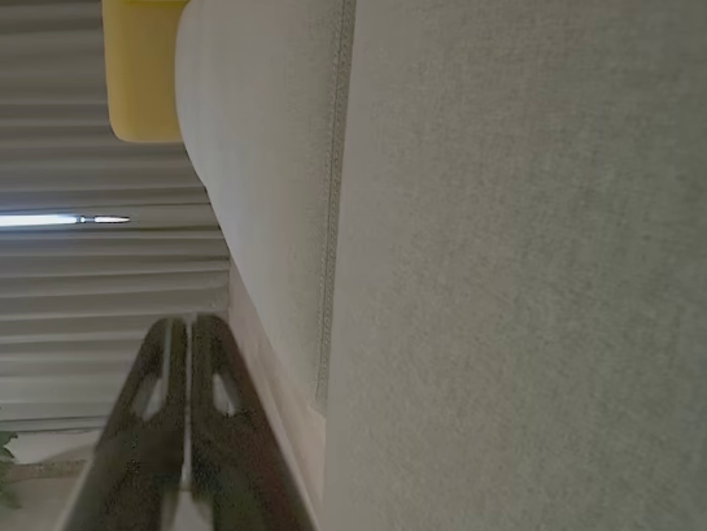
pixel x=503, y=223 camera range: 0.220 m.
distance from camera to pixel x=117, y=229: 3.646 m.
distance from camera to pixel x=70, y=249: 3.602 m.
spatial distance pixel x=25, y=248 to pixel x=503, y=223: 3.845 m.
